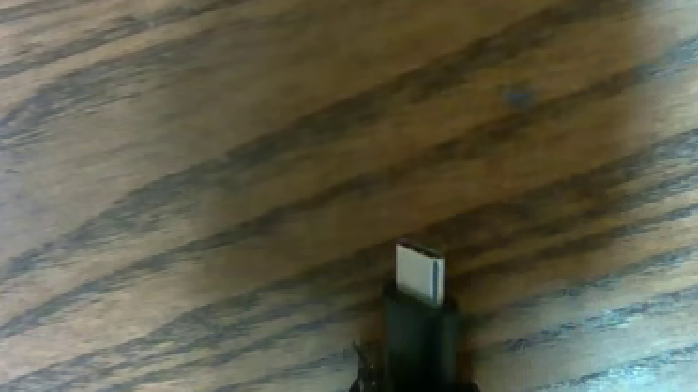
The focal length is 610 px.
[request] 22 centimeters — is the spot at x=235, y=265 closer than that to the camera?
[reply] Yes
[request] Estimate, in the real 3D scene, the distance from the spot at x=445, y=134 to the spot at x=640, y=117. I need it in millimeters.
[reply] Approximately 26 millimeters.
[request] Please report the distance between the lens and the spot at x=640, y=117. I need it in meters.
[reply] It's about 0.074 meters away.
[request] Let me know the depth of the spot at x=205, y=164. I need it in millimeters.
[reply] The depth is 92 millimeters.
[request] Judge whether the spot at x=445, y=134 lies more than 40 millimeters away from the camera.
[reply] Yes
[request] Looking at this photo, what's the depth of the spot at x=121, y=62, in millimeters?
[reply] The depth is 90 millimeters.
